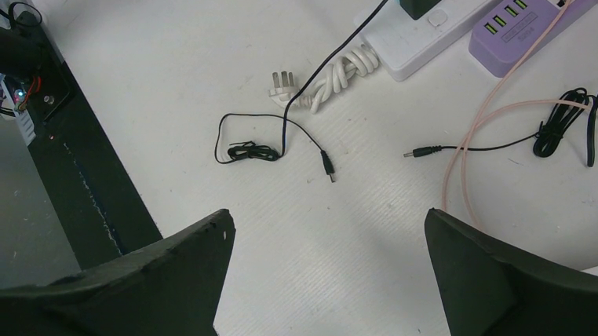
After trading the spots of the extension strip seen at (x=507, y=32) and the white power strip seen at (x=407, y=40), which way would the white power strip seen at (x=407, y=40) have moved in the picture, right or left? Right.
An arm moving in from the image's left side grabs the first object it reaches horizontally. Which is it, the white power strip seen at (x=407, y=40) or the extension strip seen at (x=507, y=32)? The white power strip.
